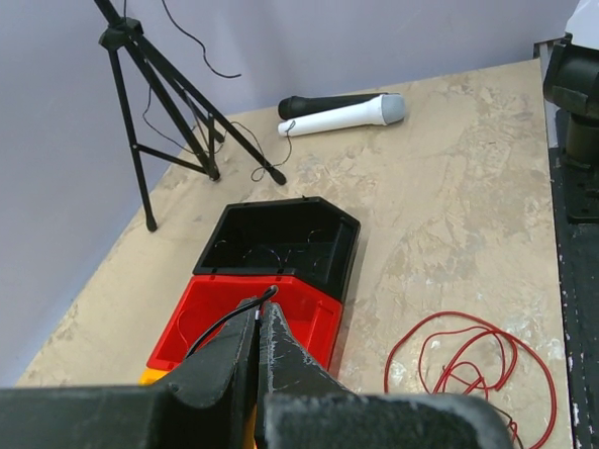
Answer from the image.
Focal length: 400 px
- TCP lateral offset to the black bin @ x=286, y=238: right 1.6cm
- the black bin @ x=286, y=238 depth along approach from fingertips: 29.5cm
